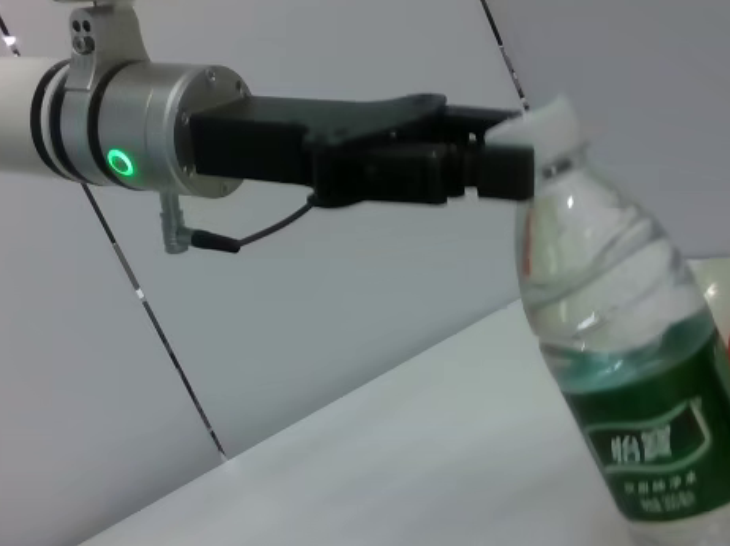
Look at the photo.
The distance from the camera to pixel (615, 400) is 33.5 cm.
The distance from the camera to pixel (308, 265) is 87.1 cm.
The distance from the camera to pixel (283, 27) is 84.7 cm.
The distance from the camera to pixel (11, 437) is 79.8 cm.
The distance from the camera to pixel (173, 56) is 82.3 cm.
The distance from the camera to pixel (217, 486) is 78.0 cm.
